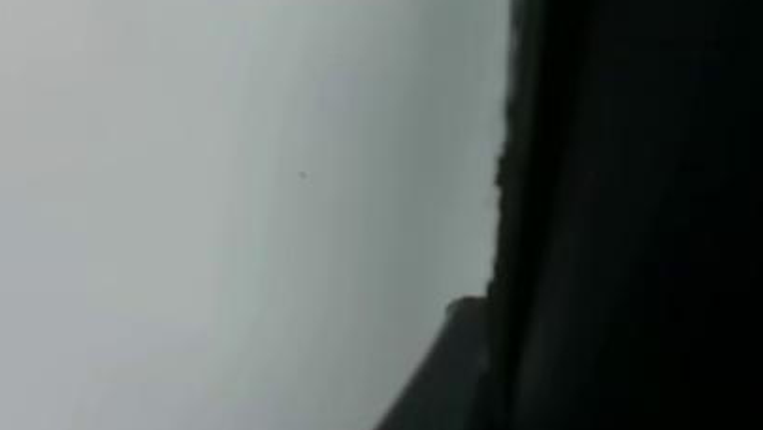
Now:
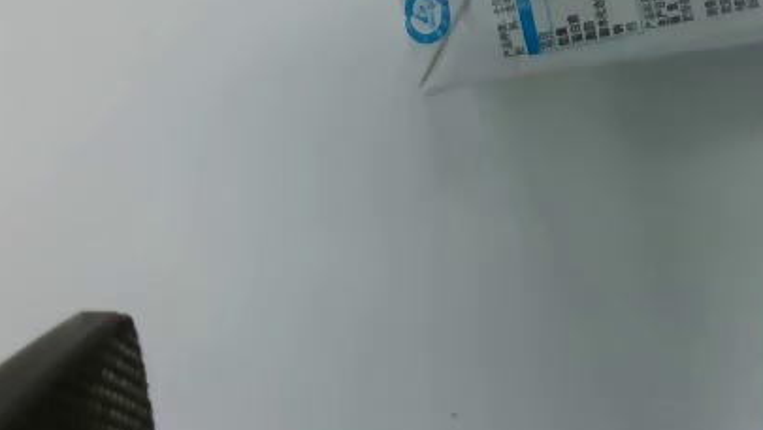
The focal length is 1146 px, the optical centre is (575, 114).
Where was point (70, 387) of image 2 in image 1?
on the gripper
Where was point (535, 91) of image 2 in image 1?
out of view
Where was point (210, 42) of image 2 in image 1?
out of view
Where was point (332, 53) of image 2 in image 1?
out of view
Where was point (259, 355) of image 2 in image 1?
[93, 83]
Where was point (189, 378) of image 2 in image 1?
[11, 95]
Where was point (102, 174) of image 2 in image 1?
out of view
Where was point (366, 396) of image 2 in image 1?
[208, 144]
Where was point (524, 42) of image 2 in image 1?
out of view
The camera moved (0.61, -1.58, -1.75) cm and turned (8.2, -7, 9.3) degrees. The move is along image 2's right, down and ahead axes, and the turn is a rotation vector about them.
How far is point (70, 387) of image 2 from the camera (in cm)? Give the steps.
Match in image 1: it moves with the camera, so can't triangulate
Depth by eye ≈ 10.3 cm
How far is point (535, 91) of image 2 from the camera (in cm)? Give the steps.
Match in image 1: out of view, so can't triangulate
Depth by eye ≈ 32.1 cm
